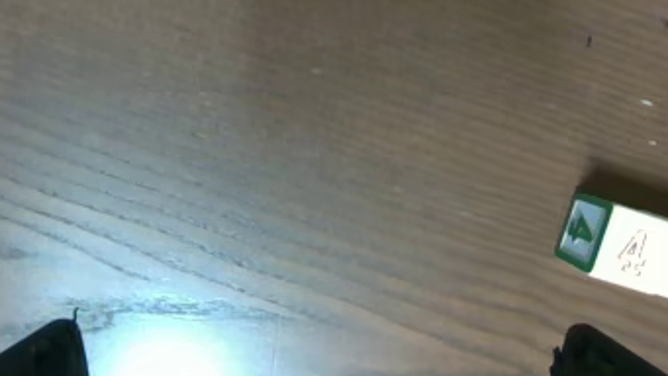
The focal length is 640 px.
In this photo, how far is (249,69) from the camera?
0.244 m

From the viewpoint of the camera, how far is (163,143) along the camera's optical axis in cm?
24.3

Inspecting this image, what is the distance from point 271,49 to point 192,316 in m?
0.109

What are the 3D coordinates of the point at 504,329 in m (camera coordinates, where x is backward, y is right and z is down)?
(-0.280, 0.073, 0.060)

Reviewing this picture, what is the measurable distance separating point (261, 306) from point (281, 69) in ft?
0.311

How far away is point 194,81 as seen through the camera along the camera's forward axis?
0.241 metres

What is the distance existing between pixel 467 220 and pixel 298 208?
0.233 ft

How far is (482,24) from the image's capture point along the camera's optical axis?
25.7 cm

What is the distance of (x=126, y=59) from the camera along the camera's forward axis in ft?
0.773

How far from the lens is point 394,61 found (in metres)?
0.254

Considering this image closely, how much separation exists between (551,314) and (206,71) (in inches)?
7.05

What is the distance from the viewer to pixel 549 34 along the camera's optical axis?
0.863 ft

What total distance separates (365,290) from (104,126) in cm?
12.2

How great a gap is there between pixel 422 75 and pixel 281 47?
5.8 cm

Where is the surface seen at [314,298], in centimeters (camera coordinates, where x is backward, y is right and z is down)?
(-26.3, -0.8, 4.4)

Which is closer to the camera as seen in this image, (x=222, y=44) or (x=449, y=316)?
(x=222, y=44)

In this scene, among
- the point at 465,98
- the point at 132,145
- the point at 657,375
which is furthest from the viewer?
the point at 465,98

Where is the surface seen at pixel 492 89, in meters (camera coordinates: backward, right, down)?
(-0.263, 0.065, -0.041)

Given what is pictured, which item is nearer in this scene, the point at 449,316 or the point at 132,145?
the point at 132,145

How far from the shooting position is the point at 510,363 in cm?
28.3

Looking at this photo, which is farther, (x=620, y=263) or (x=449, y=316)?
(x=449, y=316)

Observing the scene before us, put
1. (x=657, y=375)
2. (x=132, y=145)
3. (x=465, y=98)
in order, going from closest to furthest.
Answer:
(x=657, y=375)
(x=132, y=145)
(x=465, y=98)

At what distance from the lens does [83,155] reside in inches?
9.37
